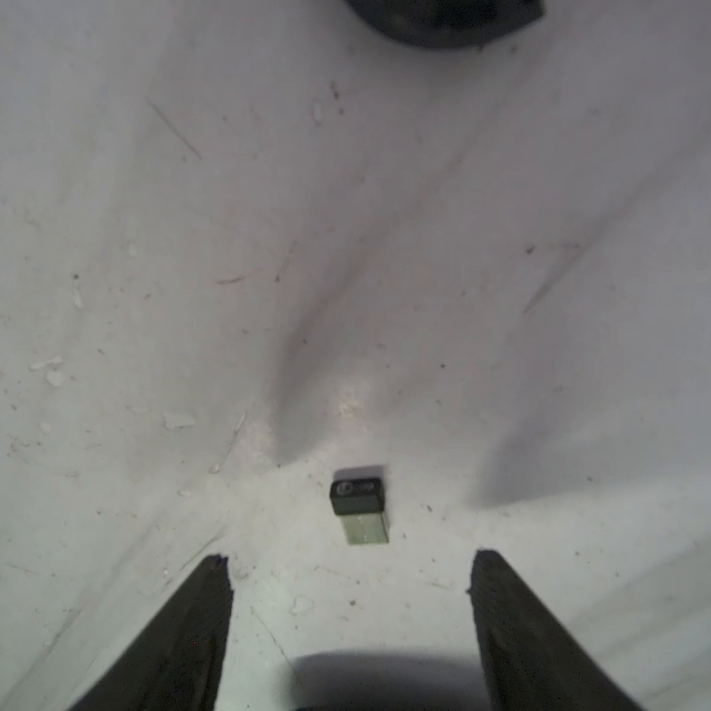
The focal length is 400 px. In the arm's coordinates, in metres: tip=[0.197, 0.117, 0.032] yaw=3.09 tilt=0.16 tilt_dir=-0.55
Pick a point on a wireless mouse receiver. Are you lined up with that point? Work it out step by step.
Wireless mouse receiver: pixel (357, 511)
Going straight down, the gripper lands at: (357, 520)
Gap right in the image ≈ 0.000 m
Gap up in the image ≈ 0.003 m
Image right, in the arm's axes = (cos(yaw), sin(yaw)) = (cos(3.09), sin(3.09)) = (-0.999, 0.052)
Image up, in the arm's axes = (-sin(yaw), cos(yaw)) = (-0.052, -0.999)
Move = gap right × image right + gap up × image up = 0.000 × (-0.999, 0.052) + 0.003 × (-0.052, -0.999) = (0.000, -0.003) m
Goal = tip + move = (0.197, 0.117) + (0.000, -0.003) = (0.197, 0.114) m
Length of the move = √(0.000² + (-0.003)²) = 0.003 m
Lined up (within 0.02 m)? 0.003 < 0.02, so yes
